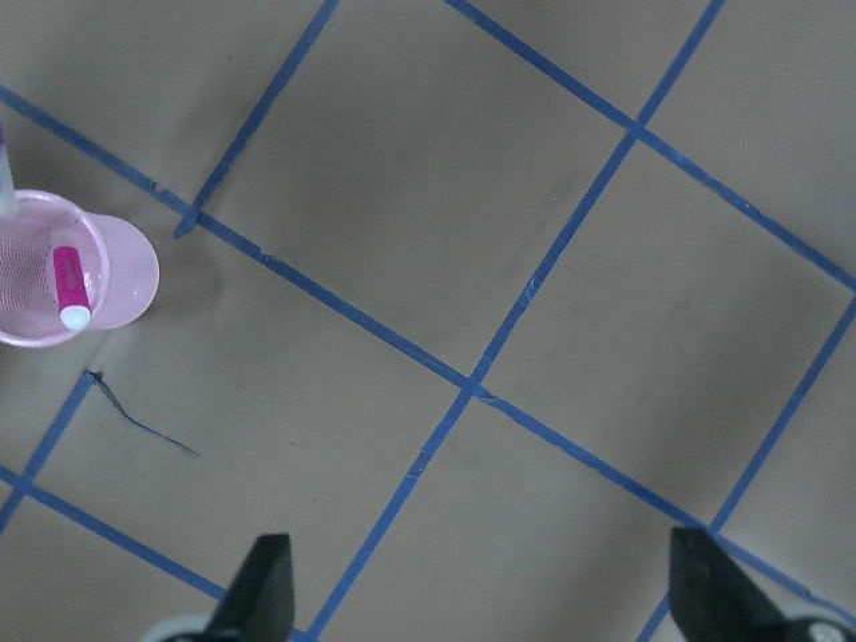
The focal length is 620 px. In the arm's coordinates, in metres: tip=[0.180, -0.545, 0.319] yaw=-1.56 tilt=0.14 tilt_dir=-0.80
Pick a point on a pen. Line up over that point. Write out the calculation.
Pen: at (66, 280)
Where the gripper would land: (405, 390)
Offset right in the picture ≈ -0.206 m
Offset up in the picture ≈ 0.085 m
Picture right, in the arm's axes = (cos(yaw), sin(yaw)) = (cos(-1.56), sin(-1.56)) = (0.011, -1.000)
Picture up, in the arm's axes = (-sin(yaw), cos(yaw)) = (1.000, 0.011)
Move = offset right · picture right + offset up · picture up = -0.206 · (0.011, -1.000) + 0.085 · (1.000, 0.011) = (0.083, 0.207) m
Goal = tip + move = (0.180, -0.545) + (0.083, 0.207) = (0.263, -0.338) m
Distance to move = √(0.083² + 0.207²) = 0.223 m
Already lined up (within 0.02 m)? 0.223 ≥ 0.02, so no
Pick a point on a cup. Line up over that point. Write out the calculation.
Cup: at (119, 274)
Where the gripper would land: (405, 390)
Offset right in the picture ≈ -0.180 m
Offset up in the picture ≈ 0.088 m
Picture right, in the arm's axes = (cos(yaw), sin(yaw)) = (cos(-1.56), sin(-1.56)) = (0.011, -1.000)
Picture up, in the arm's axes = (-sin(yaw), cos(yaw)) = (1.000, 0.011)
Move = offset right · picture right + offset up · picture up = -0.180 · (0.011, -1.000) + 0.088 · (1.000, 0.011) = (0.086, 0.181) m
Goal = tip + move = (0.180, -0.545) + (0.086, 0.181) = (0.266, -0.364) m
Distance to move = √(0.086² + 0.181²) = 0.200 m
Already lined up (within 0.02 m)? 0.200 ≥ 0.02, so no
